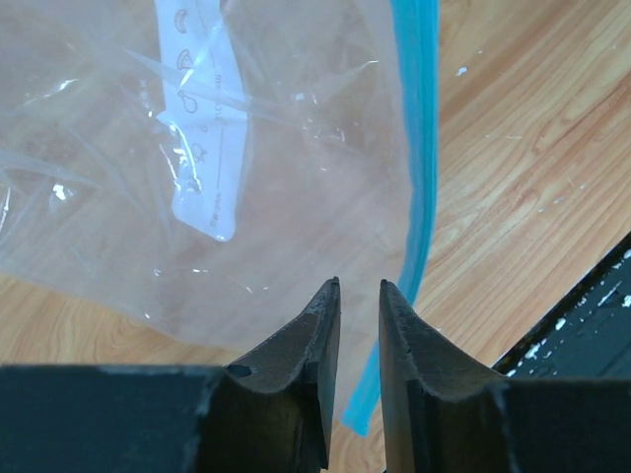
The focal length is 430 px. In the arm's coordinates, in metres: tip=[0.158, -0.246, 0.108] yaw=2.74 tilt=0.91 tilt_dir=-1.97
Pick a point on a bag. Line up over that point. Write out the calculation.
Bag: at (188, 162)
Spot straight below the gripper: (360, 274)
Error right in the image ~ -0.099 m
Error up in the image ~ 0.063 m
Image right, in the arm's axes = (cos(yaw), sin(yaw)) = (cos(2.74), sin(2.74)) = (-0.920, 0.391)
Image up, in the arm's axes = (-sin(yaw), cos(yaw)) = (-0.391, -0.920)
Move = error right * image right + error up * image up = -0.099 * (-0.920, 0.391) + 0.063 * (-0.391, -0.920) = (0.066, -0.097) m
Target = tip + move = (0.158, -0.246) + (0.066, -0.097) = (0.224, -0.343) m
Distance to move = sqrt(0.066**2 + (-0.097)**2) = 0.117 m
Lined up before the move (within 0.02 m)? 0.117 >= 0.02, so no
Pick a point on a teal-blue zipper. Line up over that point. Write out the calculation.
Teal-blue zipper: at (363, 401)
Spot straight below the gripper: (360, 274)
Error right in the image ~ 0.003 m
Error up in the image ~ -0.075 m
Image right, in the arm's axes = (cos(yaw), sin(yaw)) = (cos(2.74), sin(2.74)) = (-0.920, 0.391)
Image up, in the arm's axes = (-sin(yaw), cos(yaw)) = (-0.391, -0.920)
Move = error right * image right + error up * image up = 0.003 * (-0.920, 0.391) + (-0.075) * (-0.391, -0.920) = (0.027, 0.070) m
Target = tip + move = (0.158, -0.246) + (0.027, 0.070) = (0.185, -0.176) m
Distance to move = sqrt(0.027**2 + 0.070**2) = 0.075 m
Lined up before the move (within 0.02 m)? 0.075 >= 0.02, so no
